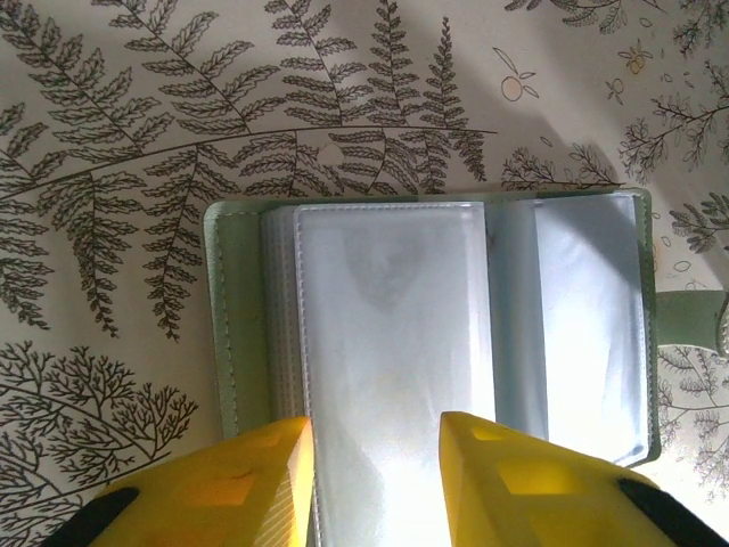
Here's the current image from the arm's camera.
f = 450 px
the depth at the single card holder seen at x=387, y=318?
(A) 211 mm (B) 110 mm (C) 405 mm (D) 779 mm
(B)
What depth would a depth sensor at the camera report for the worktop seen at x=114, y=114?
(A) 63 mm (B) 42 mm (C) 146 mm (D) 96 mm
(D)
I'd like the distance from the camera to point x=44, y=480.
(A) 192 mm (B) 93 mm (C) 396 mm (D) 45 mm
(B)
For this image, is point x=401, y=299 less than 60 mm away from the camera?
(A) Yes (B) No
(B)
